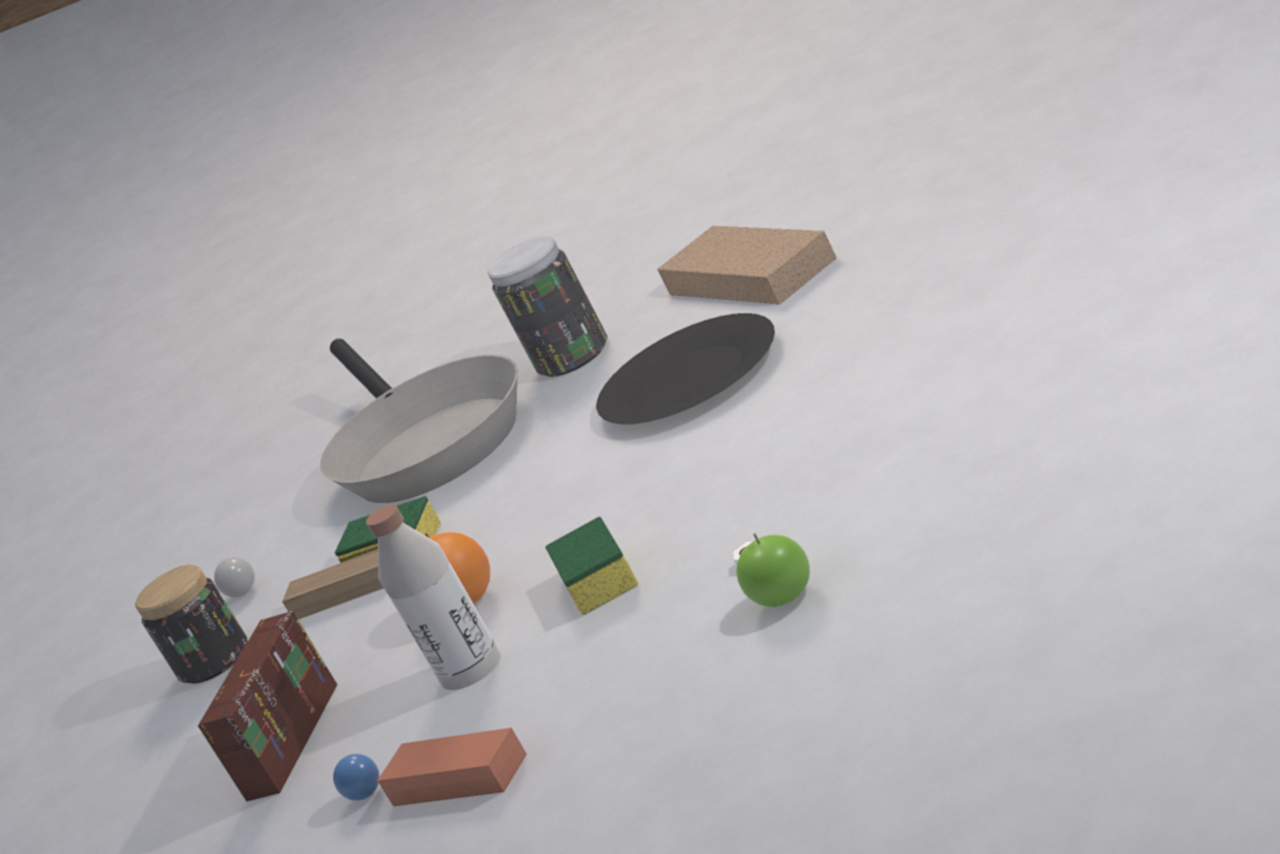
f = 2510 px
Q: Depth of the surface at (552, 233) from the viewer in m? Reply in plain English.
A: About 3.17 meters.
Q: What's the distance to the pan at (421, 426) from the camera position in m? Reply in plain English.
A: 2.80 meters from the camera.
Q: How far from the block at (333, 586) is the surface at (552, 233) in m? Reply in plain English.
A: Looks like 0.81 meters.
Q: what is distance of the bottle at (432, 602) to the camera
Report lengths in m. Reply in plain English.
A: About 2.20 meters.
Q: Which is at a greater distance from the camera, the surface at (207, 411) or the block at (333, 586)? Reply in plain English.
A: The surface at (207, 411) is the farther one.
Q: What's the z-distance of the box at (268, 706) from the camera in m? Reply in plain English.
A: 2.24 meters or so.
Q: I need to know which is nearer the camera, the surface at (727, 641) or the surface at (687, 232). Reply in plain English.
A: the surface at (727, 641)
